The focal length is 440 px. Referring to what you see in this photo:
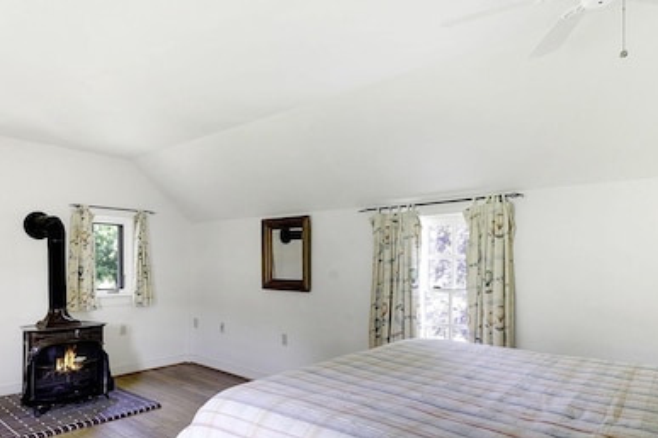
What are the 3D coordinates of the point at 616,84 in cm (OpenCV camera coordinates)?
(158, -74, 281)

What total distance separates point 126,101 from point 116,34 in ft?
3.41

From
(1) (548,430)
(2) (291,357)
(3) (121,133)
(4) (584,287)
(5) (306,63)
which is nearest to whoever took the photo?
(1) (548,430)

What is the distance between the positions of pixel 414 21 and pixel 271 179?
2.46 meters

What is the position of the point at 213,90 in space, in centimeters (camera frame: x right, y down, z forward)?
(-84, -90, 314)

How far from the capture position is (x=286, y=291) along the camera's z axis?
195 inches

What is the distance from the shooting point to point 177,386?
4427 millimetres

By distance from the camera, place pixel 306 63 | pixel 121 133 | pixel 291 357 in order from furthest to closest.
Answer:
pixel 291 357
pixel 121 133
pixel 306 63

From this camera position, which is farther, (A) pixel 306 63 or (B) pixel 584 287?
(B) pixel 584 287

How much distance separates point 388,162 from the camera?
12.7ft

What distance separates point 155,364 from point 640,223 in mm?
4980

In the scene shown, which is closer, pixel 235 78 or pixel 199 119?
pixel 235 78

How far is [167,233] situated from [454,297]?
3.56 meters

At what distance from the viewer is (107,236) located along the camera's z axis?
16.4ft

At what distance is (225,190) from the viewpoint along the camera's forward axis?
4976mm

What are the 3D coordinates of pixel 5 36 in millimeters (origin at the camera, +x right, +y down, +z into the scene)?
(-1719, -966, 2229)

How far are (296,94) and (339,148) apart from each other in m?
0.75

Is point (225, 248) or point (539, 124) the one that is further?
point (225, 248)

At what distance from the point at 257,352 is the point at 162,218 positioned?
82.9 inches

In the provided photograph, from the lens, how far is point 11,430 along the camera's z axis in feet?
9.76

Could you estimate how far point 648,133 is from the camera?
9.91ft

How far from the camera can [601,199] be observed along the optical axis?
3420mm

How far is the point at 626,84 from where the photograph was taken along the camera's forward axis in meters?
2.79
